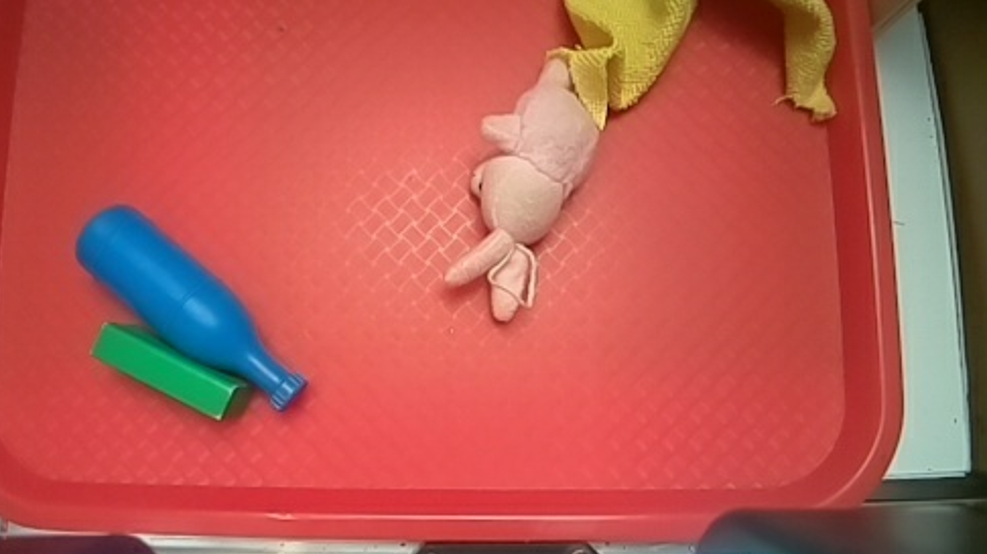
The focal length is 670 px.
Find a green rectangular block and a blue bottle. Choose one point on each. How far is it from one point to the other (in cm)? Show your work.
Green rectangular block: pixel (165, 370), depth ≈ 29.7 cm
Blue bottle: pixel (179, 303), depth ≈ 29.0 cm
Offset across the image ≈ 3.1 cm
Depth offset = 29.7 - 29.0 = 0.7 cm
Total distance = √(offset across the image² + depth offset²) = √(3.1² + 0.7²) = 3.2 cm
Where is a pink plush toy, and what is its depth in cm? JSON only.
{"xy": [522, 187], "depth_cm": 29.3}
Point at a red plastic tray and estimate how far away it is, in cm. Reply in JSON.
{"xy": [405, 508], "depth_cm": 29.9}
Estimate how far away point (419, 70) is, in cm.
33.0
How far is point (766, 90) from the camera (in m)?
0.326
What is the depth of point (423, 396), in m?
0.314
